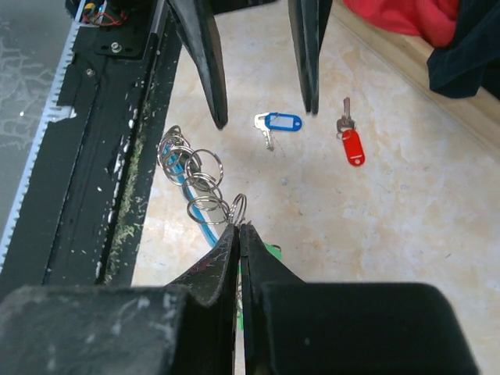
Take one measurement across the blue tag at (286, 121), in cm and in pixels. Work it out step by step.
Actual size ≈ 4.8 cm
Opposite edges: (264, 120), (301, 123)
Size in pixels = sqrt((301 - 264)^2 + (123 - 120)^2) = 37 px
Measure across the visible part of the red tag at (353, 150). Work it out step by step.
Actual size ≈ 4.8 cm
Opposite edges: (348, 129), (358, 165)
Size in pixels = sqrt((358 - 348)^2 + (165 - 129)^2) = 37 px
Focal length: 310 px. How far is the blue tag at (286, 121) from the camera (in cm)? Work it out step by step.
Depth = focal length * actual size / size in pixels = 310 * 4.8 / 37 = 40.2 cm
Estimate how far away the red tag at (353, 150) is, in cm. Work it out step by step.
Depth = focal length * actual size / size in pixels = 310 * 4.8 / 37 = 40.2 cm
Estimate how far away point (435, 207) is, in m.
0.363
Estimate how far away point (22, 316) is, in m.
0.035
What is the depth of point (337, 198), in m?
0.370
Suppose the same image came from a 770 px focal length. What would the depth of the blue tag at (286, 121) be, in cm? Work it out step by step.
Depth = focal length * actual size / size in pixels = 770 * 4.8 / 37 = 99.9 cm
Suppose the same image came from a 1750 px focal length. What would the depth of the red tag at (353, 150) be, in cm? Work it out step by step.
Depth = focal length * actual size / size in pixels = 1750 * 4.8 / 37 = 227.0 cm
